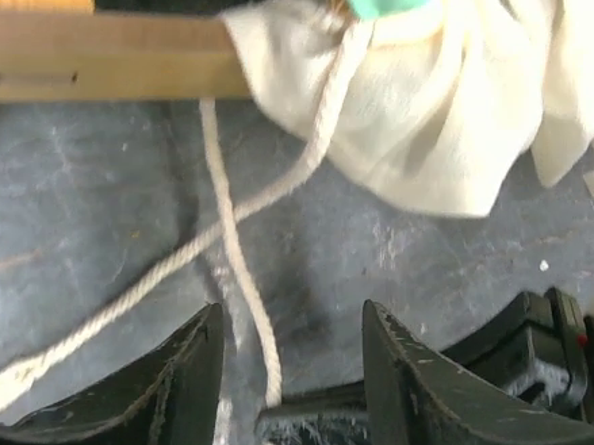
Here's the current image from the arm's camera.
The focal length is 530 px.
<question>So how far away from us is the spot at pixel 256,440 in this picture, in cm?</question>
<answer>25.1 centimetres.</answer>
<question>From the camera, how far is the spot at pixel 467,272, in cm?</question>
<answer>30.5 centimetres.</answer>
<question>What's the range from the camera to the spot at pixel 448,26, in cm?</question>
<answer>14.4 centimetres.</answer>
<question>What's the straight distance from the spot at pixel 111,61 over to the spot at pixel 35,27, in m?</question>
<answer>0.019 metres.</answer>
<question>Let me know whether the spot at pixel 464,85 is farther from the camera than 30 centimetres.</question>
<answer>No.</answer>
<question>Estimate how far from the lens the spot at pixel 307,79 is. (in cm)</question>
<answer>14.6 centimetres.</answer>
